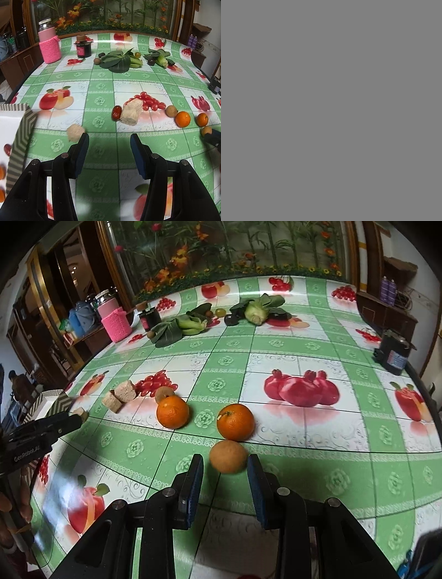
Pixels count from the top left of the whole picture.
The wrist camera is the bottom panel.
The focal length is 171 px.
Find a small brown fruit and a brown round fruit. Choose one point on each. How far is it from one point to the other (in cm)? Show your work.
Small brown fruit: at (164, 394), depth ≈ 17.7 cm
Brown round fruit: at (228, 459), depth ≈ 11.7 cm
Difference in the image plane ≈ 8.7 cm
Depth difference = 17.7 − 11.7 = 6.0 cm
Distance = √(difference in the image plane² + depth difference²) = √(8.7² + 6.0²) = 10.6 cm
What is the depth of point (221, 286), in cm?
39.8
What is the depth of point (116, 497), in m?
0.129
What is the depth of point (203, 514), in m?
0.112
